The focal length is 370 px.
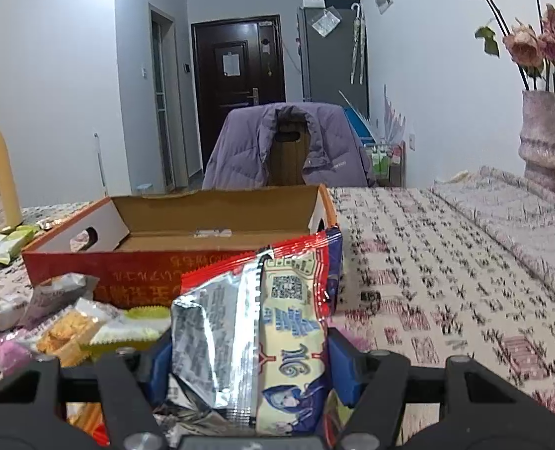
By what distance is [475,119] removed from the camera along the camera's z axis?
115.6 centimetres

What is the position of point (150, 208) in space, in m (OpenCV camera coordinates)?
(-0.194, -0.027, 0.547)

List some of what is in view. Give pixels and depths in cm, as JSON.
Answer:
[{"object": "red-and-silver snack bag", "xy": [252, 327], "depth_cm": 12.9}]

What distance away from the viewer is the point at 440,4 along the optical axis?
124.9 cm

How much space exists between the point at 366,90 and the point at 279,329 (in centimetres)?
323.1

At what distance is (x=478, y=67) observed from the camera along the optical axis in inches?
41.78

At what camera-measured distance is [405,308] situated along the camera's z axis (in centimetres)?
33.9

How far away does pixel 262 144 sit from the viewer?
4.295 ft

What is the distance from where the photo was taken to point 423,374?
0.085 m

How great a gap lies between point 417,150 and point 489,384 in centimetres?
197.7

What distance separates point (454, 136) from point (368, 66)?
5.888ft

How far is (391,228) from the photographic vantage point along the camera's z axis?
1.811 feet

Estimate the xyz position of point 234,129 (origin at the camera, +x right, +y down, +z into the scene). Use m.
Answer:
(-0.156, -0.357, 1.347)

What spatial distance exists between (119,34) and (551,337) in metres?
3.212

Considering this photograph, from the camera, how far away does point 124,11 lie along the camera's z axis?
2.590m

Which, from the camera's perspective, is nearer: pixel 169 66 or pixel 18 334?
pixel 18 334

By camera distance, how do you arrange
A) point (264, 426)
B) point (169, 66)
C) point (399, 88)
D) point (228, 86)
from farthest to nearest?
point (228, 86)
point (169, 66)
point (399, 88)
point (264, 426)

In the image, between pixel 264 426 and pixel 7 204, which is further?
pixel 7 204
